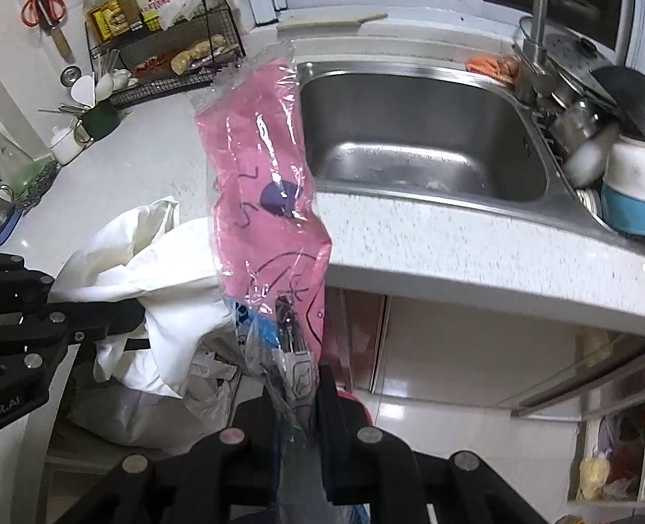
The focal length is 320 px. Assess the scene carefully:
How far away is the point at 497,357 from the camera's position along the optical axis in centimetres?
43.3

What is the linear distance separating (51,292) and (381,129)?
0.624 m

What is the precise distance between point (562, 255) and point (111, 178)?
61.8cm

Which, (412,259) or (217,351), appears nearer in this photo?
(412,259)

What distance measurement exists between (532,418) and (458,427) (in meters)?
0.276

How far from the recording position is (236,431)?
0.071 m

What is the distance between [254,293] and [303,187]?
0.121ft

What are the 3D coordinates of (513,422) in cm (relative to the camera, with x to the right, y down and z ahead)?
(61.9, 48.0, 76.4)

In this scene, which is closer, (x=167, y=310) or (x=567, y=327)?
(x=167, y=310)

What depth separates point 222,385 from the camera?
0.809 meters

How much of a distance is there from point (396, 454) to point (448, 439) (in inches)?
36.35

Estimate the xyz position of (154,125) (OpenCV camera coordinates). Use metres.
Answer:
(-0.310, -0.268, 0.496)

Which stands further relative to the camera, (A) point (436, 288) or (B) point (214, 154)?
(A) point (436, 288)

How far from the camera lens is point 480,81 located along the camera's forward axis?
459 millimetres

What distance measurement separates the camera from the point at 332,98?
21.92 inches

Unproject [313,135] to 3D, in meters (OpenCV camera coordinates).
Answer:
(-0.014, -0.244, 0.574)

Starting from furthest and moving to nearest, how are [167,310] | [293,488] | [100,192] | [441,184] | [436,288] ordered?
[441,184], [100,192], [436,288], [167,310], [293,488]

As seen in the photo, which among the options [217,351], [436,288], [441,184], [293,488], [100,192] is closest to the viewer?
[293,488]

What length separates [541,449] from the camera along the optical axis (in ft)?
2.265

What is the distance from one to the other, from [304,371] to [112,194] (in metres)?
0.451

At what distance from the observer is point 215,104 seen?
0.327 ft

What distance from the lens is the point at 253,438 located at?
72 millimetres

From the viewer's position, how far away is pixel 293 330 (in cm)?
9.2
